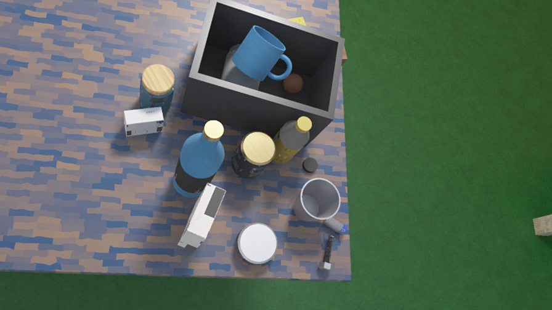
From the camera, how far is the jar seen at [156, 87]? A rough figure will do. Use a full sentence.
The scene depth at the jar seen at [156, 87] is 95 cm.
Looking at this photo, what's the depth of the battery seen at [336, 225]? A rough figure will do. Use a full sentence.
The camera sees the battery seen at [336, 225] at a depth of 106 cm.
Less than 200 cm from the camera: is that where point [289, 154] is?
Yep
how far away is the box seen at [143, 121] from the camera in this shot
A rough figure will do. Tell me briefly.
The depth of the box seen at [143, 121] is 96 cm.
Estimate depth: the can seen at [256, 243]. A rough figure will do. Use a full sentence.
The range from the camera to the can seen at [256, 243] is 98 cm.
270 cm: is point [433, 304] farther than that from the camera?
Nope
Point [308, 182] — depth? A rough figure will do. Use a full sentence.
In this image, the depth of point [308, 182] is roughly 100 cm.
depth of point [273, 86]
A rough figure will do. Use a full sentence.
Seen from the camera, point [273, 86] lies at a depth of 115 cm.
